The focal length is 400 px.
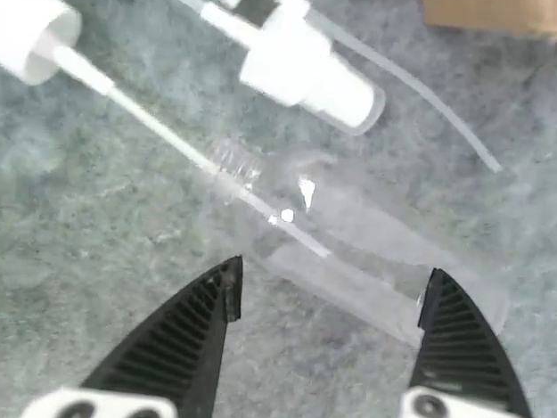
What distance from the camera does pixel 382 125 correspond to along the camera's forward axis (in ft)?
0.48

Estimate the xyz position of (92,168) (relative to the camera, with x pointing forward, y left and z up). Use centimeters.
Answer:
(14.4, 6.6, 1.4)

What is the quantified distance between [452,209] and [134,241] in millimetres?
126

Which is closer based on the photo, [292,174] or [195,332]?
[195,332]

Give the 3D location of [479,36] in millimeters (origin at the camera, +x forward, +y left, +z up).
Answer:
(136, -68, 59)

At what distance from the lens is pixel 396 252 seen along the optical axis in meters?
0.17

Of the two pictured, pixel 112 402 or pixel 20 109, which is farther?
pixel 20 109

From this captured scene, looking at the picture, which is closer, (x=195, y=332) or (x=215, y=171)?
(x=195, y=332)

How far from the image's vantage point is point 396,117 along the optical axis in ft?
0.48

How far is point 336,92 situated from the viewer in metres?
0.14

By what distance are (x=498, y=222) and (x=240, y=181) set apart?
0.11 meters

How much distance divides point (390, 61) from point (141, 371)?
0.392ft

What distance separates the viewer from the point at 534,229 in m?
0.17

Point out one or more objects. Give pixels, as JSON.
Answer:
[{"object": "clear bottle", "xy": [365, 251]}]

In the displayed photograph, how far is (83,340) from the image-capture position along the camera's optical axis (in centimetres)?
17.2

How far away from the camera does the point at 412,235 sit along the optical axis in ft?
0.54

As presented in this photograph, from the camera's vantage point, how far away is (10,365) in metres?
0.17

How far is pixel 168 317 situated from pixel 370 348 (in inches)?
4.58
